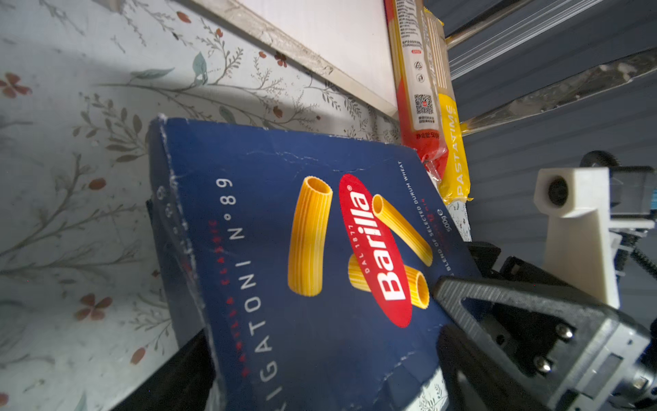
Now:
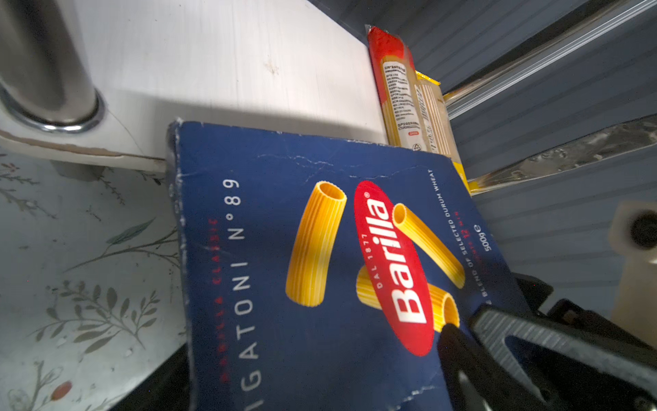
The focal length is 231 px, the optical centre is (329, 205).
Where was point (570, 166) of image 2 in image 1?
[551, 106]
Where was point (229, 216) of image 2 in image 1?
moved
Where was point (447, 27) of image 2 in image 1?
out of view
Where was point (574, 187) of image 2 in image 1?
[551, 151]
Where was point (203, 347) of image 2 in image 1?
on the gripper
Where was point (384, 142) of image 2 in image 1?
[388, 60]
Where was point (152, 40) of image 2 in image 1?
out of view
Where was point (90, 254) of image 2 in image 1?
[117, 79]
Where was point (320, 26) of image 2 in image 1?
out of view
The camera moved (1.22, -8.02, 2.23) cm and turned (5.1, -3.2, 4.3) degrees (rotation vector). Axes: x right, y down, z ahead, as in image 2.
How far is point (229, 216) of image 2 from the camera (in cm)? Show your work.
Same point in image 1: it moved, so can't triangulate
Depth ≈ 9.4 cm
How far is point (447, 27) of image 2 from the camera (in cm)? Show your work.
Same point in image 1: out of view, so can't triangulate
Depth ≈ 46.6 cm
